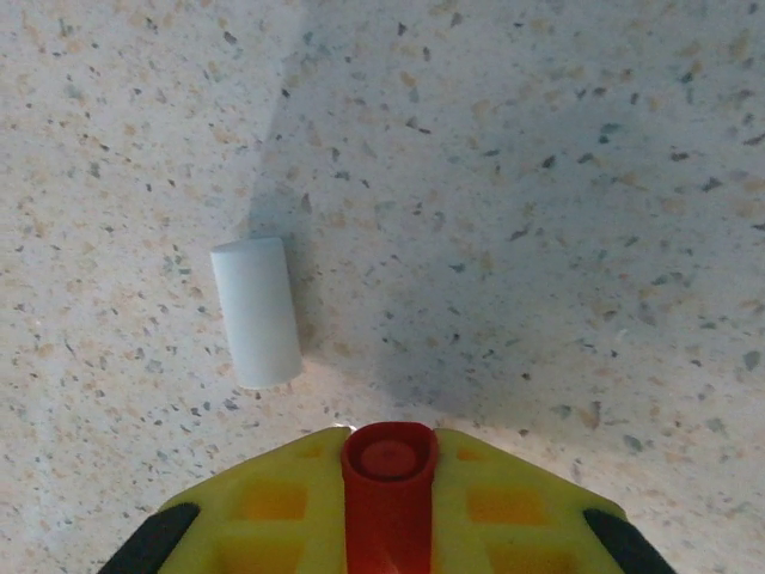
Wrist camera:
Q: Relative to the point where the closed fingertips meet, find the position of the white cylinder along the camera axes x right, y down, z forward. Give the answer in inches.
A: (-1.1, -1.1, 0.2)
